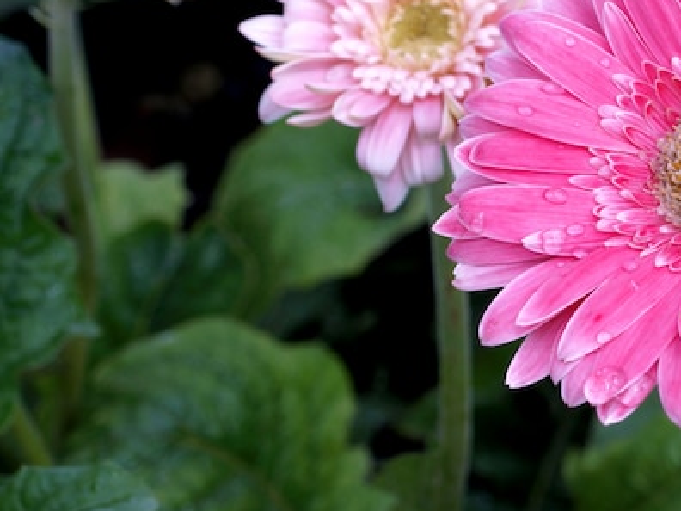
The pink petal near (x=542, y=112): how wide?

~0.9cm

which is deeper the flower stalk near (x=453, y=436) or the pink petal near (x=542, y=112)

the flower stalk

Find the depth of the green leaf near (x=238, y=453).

~53.3cm

